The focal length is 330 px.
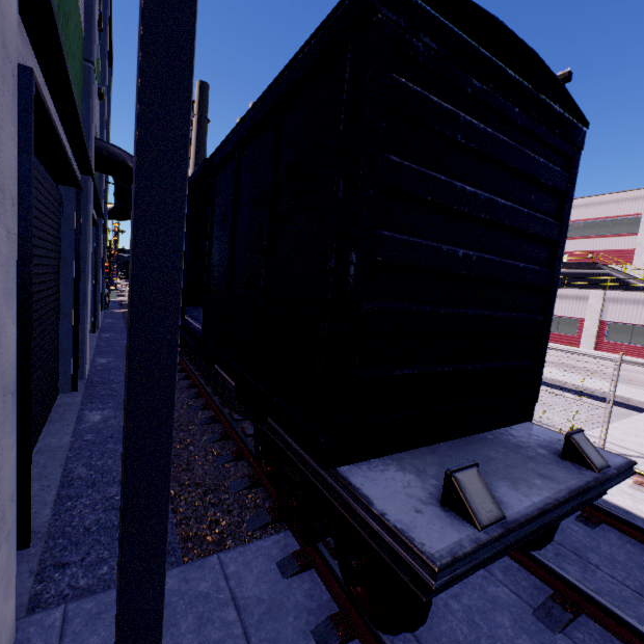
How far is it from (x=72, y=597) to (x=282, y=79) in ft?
17.1

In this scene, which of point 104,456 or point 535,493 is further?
point 104,456

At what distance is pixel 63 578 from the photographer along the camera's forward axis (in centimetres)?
313

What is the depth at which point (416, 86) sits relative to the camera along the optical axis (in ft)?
8.02

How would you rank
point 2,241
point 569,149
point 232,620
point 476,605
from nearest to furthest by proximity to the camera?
point 2,241 < point 232,620 < point 476,605 < point 569,149

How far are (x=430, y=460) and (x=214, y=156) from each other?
5.50 meters

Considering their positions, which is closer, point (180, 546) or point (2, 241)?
point (2, 241)

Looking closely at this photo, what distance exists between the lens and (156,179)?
3.98 feet

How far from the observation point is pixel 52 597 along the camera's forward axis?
2.93 meters

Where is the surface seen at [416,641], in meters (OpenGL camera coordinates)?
(0.78, -2.66, -2.76)

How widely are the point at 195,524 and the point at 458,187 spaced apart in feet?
15.0

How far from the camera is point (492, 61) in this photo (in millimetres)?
2786

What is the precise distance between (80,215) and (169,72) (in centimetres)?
774

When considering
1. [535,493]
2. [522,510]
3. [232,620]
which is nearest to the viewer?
[522,510]

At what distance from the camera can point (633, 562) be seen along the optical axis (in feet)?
12.9

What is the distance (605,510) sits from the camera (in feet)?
15.0

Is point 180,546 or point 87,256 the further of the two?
point 87,256

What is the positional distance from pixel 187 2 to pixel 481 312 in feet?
9.99

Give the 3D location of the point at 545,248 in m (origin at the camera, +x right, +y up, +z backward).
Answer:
(2.47, 0.81, -3.71)

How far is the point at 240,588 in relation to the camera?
306 cm

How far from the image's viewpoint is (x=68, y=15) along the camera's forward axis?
531cm

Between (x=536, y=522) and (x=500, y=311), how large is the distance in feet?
6.25

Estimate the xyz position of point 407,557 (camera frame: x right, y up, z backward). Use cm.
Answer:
(48, -133, -187)
